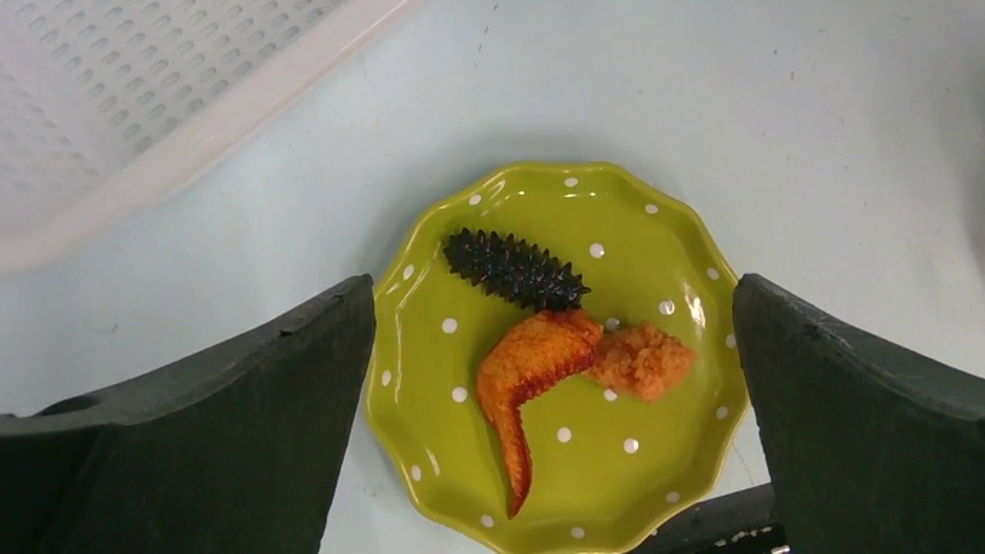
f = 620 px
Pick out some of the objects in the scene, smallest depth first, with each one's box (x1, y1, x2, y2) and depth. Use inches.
fried chicken wing: [475, 308, 602, 518], 11.1 in
fried chicken wing: [587, 321, 695, 403], 11.3 in
green polka dot plate: [365, 163, 748, 554], 12.2 in

